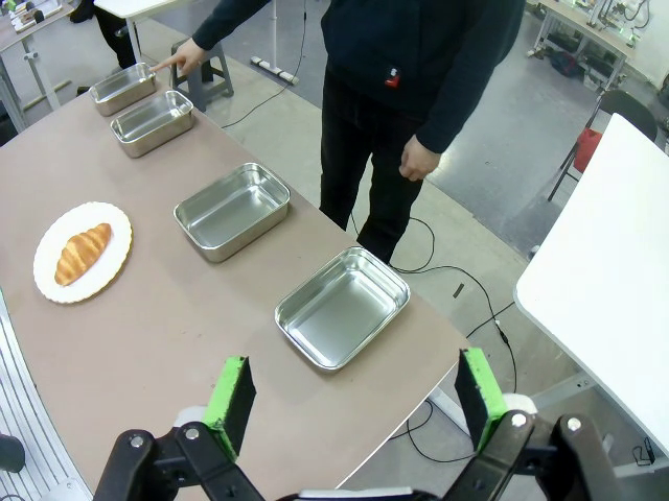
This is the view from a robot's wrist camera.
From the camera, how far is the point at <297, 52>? About 272.3 centimetres
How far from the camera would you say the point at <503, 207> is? About 196.9 centimetres
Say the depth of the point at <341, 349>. About 55.8 centimetres
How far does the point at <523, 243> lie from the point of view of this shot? About 183.2 centimetres
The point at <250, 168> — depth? About 67.7 centimetres
